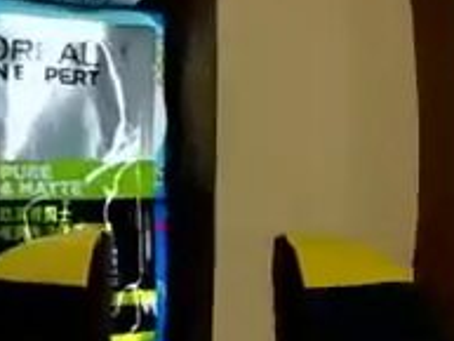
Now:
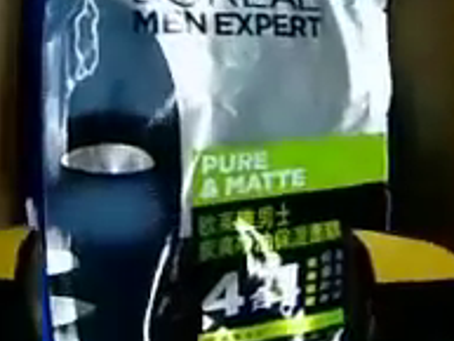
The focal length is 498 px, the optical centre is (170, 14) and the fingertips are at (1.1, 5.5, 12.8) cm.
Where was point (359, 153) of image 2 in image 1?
[124, 174]
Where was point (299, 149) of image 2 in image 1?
[76, 166]
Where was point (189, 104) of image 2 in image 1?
out of view
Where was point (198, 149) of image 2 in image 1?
out of view
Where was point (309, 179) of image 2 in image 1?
[83, 190]
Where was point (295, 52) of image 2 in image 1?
[74, 96]
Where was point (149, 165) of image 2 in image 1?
out of view
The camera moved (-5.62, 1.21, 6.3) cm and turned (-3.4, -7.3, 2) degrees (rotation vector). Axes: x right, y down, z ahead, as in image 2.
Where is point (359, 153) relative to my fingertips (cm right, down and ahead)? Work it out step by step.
Match in image 1: (124, 174)
Lens distortion: too large to triangulate
Estimated depth ≈ 17.1 cm
Right of the camera ≈ 7.0 cm
Down from the camera ≈ 5.2 cm
From the fingertips = (right, down, depth) - fingertips = (7.0, 5.2, 17.1) - (1.1, 5.5, 12.8) = (5.9, -0.3, 4.3) cm
Is that point where the fingertips would close? no
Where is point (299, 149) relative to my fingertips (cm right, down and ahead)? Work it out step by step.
Match in image 1: (76, 166)
Lens distortion: large, but it mostly cancels out here
With the camera's turn undone = (76, 166) rotated by (3.4, 7.3, -2) degrees = (146, 134)
Disparity in x = 146 - 299 = -153 px
Pixels from centre = 146 - 170 = -24 px
Depth = (focal length × move right - pixels from centre × move ahead) / disparity = (498 × (-5.62) - (-24) × 6.3) / (-153) = (-2798.76 - (-151.2)) / (-153) = -2647.56 / (-153) = 17.3 cm
Right of the camera ≈ 4.7 cm
Down from the camera ≈ 4.9 cm
From the fingertips = (right, down, depth) - fingertips = (4.7, 4.9, 17.3) - (1.1, 5.5, 12.8) = (3.6, -0.6, 4.5) cm
Is that point where the fingertips would close? no
